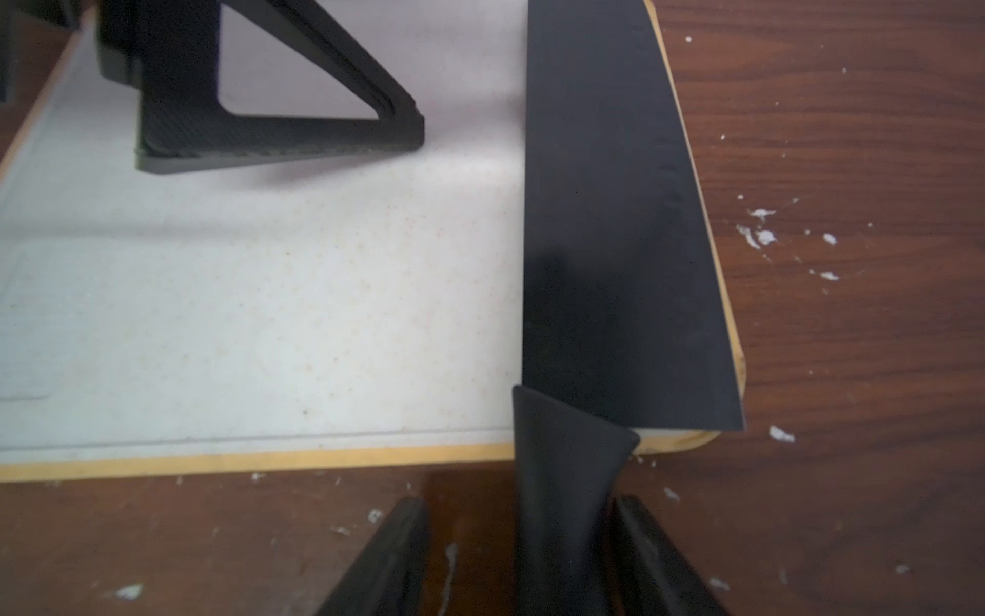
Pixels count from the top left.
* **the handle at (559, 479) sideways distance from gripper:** right by 0.016 m
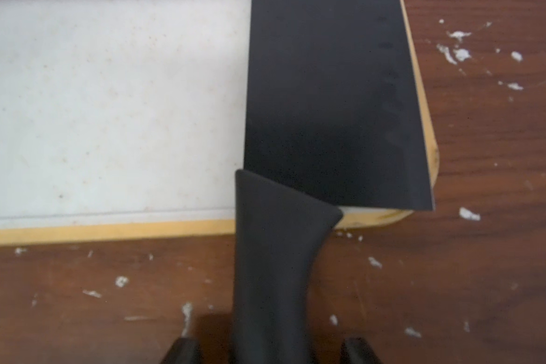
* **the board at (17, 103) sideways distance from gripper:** left by 0.097 m
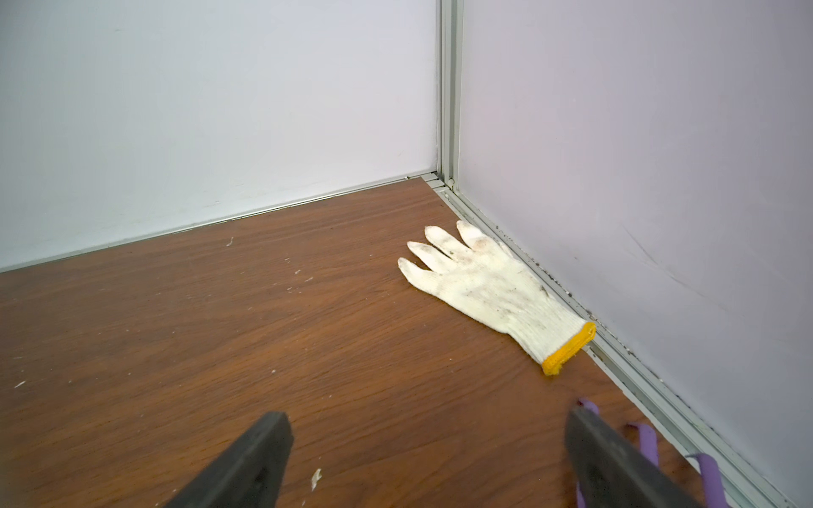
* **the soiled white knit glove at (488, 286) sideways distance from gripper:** right by 0.080 m
